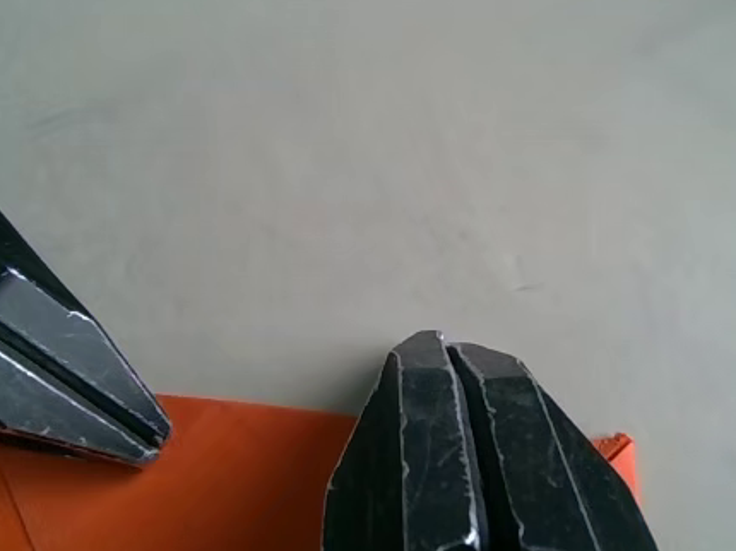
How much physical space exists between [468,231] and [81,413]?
0.235 feet

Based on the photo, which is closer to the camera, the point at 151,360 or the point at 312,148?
the point at 151,360

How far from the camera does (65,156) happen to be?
0.427 ft

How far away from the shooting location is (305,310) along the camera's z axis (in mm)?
113

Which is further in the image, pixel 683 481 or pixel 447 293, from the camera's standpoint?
pixel 447 293

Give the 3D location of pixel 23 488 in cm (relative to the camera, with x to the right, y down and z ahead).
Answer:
(-4.7, 2.9, 9.2)

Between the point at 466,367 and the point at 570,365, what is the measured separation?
37mm

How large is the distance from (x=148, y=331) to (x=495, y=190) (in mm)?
69

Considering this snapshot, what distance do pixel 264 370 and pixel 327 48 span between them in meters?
0.08

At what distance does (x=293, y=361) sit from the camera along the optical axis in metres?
0.11

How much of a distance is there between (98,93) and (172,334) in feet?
0.20

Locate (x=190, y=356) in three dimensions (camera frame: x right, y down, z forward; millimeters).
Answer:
(-28, 13, 107)

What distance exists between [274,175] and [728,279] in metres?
0.09

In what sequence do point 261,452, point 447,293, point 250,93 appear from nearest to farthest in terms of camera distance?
point 261,452, point 447,293, point 250,93

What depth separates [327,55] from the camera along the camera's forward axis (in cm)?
15.2

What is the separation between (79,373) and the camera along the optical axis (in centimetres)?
8.7

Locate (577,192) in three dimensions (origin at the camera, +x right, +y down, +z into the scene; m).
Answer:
(0.042, -0.016, 0.131)

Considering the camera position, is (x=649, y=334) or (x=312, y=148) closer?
(x=649, y=334)

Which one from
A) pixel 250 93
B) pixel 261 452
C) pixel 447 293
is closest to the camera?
pixel 261 452

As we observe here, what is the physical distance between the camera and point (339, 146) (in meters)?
0.14

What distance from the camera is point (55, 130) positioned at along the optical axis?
0.440 feet

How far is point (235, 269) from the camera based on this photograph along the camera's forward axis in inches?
4.62

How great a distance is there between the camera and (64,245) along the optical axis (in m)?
0.12
